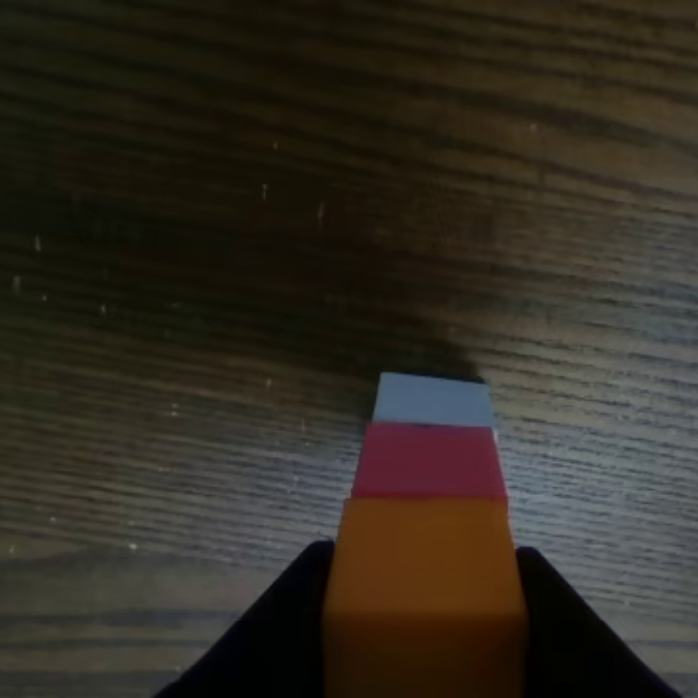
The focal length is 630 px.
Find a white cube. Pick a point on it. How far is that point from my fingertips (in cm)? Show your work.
Where the fingertips would meet: pixel (416, 583), depth: about 9.6 cm
White cube: pixel (437, 400), depth: about 13.8 cm
Forward = object depth - fingertip depth = 13.8 - 9.6 = 4.2 cm
Right of the fingertips: about 0.5 cm
Down from the fingertips: about -2.5 cm
Straight-line distance = sqrt(forward^2 + right^2 + down^2) = sqrt(4.2^2 + 0.5^2 + (-2.5)^2) = 4.9 cm
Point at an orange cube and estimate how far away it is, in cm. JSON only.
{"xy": [419, 594], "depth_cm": 7.6}
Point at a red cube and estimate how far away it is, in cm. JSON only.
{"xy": [429, 466], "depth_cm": 10.7}
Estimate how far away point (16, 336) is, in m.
0.15
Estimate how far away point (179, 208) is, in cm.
14.0
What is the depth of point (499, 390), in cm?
15.2
